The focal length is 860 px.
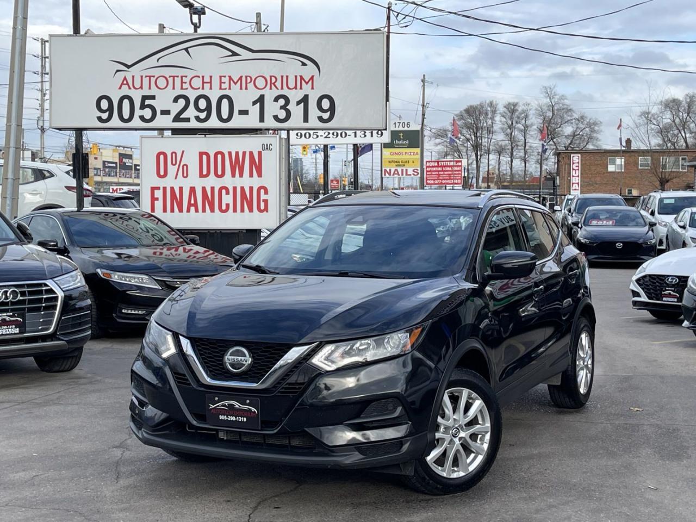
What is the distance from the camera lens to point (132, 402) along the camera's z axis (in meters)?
4.82

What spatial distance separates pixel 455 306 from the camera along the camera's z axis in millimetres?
4711

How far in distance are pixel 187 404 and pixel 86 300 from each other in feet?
13.0

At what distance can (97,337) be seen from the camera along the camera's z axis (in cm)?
1041

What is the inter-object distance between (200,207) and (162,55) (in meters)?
3.15

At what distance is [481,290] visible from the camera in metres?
5.11

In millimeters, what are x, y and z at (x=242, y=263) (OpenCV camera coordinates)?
(-719, 17, 5863)

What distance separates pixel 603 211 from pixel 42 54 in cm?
5404

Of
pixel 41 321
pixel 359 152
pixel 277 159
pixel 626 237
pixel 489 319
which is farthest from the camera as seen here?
pixel 359 152

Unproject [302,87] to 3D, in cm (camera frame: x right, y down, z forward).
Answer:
(-90, -342, 1698)

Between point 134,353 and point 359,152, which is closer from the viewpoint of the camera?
point 134,353

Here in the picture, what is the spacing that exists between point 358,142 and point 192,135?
1413 cm

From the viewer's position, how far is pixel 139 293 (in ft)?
32.6

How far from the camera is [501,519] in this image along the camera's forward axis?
432 centimetres

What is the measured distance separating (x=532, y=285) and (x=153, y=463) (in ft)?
8.93

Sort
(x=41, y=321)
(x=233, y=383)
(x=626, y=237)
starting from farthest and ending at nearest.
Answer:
(x=626, y=237) > (x=41, y=321) > (x=233, y=383)

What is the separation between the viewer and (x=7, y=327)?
7246 mm

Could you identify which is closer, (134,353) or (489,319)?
(489,319)

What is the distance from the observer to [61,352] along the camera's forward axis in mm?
7707

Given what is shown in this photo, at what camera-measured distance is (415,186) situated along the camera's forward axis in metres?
75.6

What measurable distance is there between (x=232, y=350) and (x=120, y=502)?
3.55 ft

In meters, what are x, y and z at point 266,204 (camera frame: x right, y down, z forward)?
(-1.57, -1.09, 16.64)

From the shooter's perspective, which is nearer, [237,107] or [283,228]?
[283,228]
